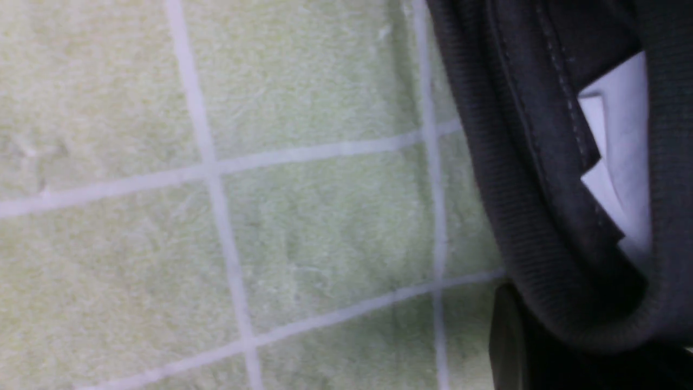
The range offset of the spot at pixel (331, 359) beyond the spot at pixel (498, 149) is 2.3 cm.
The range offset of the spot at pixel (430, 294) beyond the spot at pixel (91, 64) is 4.0 cm.
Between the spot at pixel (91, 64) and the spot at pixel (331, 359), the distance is 7.9 cm.
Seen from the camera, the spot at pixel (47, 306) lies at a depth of 8.9 cm.
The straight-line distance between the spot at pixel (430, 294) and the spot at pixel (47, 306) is 8.1 cm.
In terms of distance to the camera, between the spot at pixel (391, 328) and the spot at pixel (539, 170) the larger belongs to the spot at pixel (391, 328).
